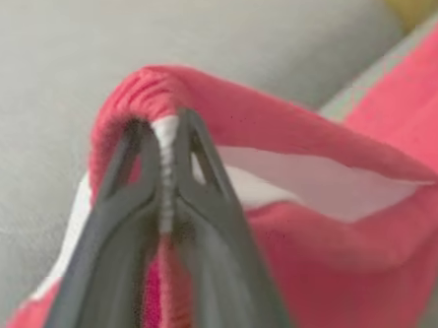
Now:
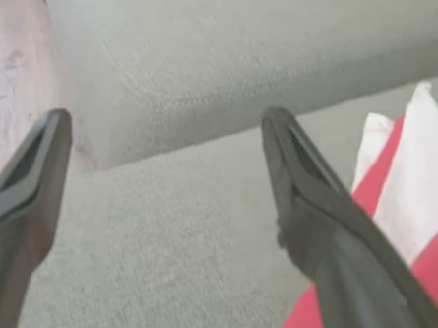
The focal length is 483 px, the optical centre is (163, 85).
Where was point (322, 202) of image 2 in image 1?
on the gripper
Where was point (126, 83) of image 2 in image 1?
out of view
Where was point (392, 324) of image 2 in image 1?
on the gripper
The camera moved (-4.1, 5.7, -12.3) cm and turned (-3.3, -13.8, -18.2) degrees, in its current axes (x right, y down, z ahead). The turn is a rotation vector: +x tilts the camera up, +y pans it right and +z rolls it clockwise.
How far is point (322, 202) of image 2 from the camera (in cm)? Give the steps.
In image 1: it moves with the camera, so can't triangulate
Depth by eye ≈ 7.9 cm
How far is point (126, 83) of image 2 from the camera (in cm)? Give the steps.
In image 1: out of view, so can't triangulate
Depth by eye ≈ 56.8 cm
